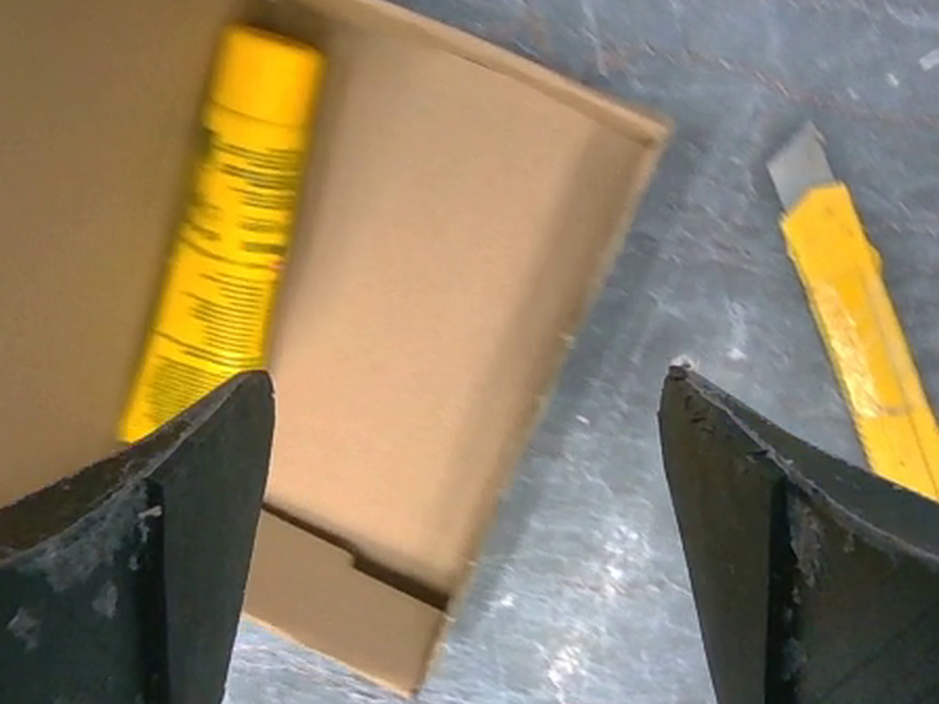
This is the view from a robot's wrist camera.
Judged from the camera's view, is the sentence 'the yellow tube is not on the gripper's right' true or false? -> True.
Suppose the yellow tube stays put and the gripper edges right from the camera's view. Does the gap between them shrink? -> No.
